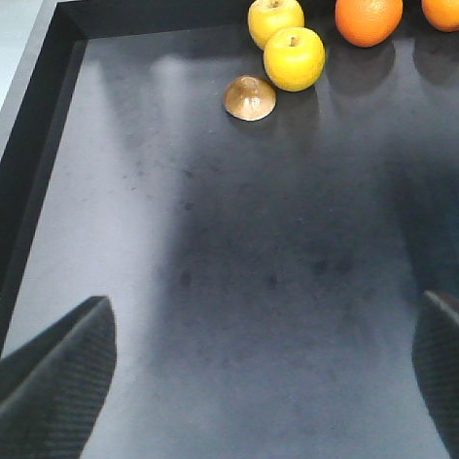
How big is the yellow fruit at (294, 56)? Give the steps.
True size: about 7.9 cm
Endpoints: (294, 27), (294, 90)
Apparent size = 90 - 27 = 63 px
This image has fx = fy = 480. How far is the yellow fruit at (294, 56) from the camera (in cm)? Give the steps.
Distance from the camera = focal length * true size / apparent size = 480 * 7.9 / 63 = 60.2 cm
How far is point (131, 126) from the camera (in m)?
0.64
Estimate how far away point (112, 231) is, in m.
0.54
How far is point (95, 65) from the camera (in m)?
0.71
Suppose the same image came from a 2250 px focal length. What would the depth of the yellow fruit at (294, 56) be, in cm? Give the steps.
Distance from the camera = focal length * true size / apparent size = 2250 * 7.9 / 63 = 282.1 cm
